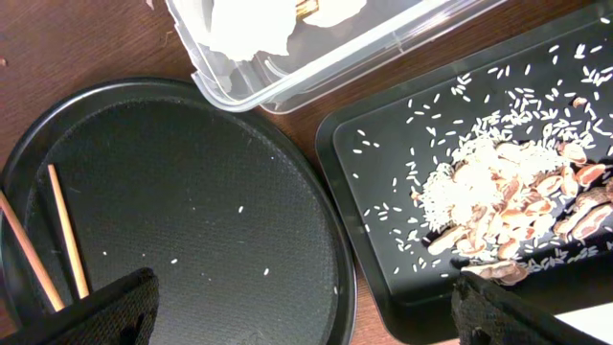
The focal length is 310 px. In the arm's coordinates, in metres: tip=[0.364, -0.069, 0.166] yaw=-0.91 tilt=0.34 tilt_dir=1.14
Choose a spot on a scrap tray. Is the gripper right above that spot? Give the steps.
Scrap tray: pixel (384, 164)
Going straight down, the gripper lands at: (337, 188)
Error right in the picture ~ 0.037 m
Error up in the picture ~ 0.020 m
Picture right, in the arm's axes = (cos(yaw), sin(yaw)) = (cos(-0.91), sin(-0.91)) = (0.614, -0.790)
Picture up, in the arm's axes = (-sin(yaw), cos(yaw)) = (0.790, 0.614)
Move = error right * picture right + error up * picture up = 0.037 * (0.614, -0.790) + 0.020 * (0.790, 0.614) = (0.039, -0.017) m
Target = tip + move = (0.364, -0.069) + (0.039, -0.017) = (0.403, -0.086) m
Length of the move = sqrt(0.039**2 + (-0.017)**2) = 0.043 m
Lined up (within 0.02 m)? 0.043 >= 0.02, so no
